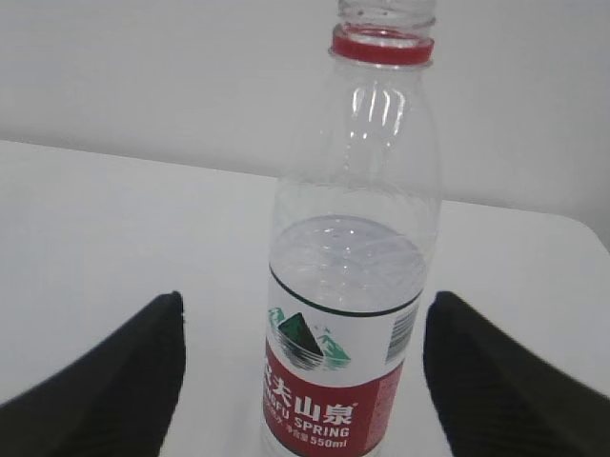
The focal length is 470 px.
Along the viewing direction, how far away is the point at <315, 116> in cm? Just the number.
49.1
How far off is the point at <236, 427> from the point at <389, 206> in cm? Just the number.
17.4
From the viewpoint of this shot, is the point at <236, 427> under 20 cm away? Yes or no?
no
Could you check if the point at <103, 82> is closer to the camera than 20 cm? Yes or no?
no
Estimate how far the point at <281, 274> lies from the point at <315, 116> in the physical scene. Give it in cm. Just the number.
33.8
